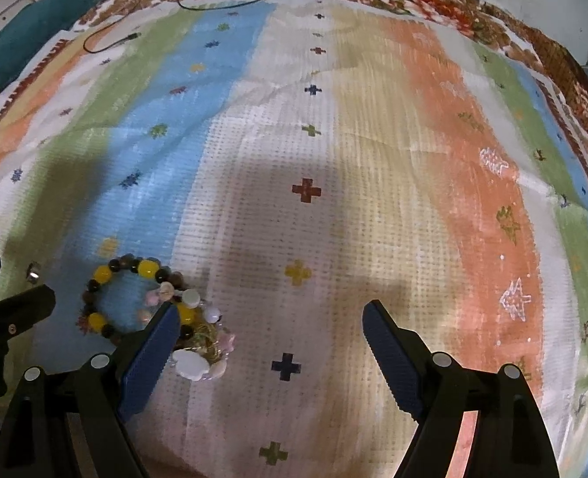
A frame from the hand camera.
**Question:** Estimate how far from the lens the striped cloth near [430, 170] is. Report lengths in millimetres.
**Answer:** 201 mm

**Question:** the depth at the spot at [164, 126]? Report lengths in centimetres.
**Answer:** 21.3 cm

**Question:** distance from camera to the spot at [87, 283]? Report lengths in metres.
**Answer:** 0.154 m

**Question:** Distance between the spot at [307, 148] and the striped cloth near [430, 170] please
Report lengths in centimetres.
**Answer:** 10.5 cm

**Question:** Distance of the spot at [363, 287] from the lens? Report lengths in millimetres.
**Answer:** 162 mm

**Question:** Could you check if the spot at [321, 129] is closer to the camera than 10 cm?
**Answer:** no

